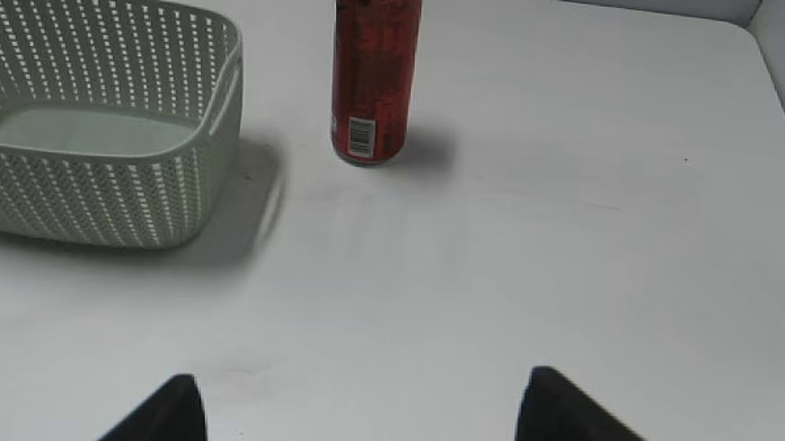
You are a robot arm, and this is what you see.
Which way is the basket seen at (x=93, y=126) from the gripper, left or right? Left.
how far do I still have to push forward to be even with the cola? 13.0 inches.
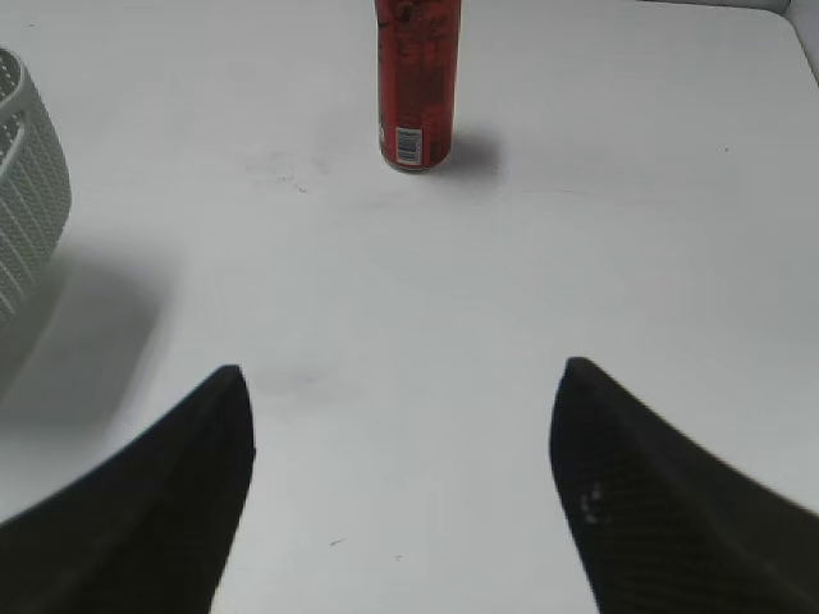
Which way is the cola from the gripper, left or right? Right.
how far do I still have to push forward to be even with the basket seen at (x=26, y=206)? 7.9 inches.
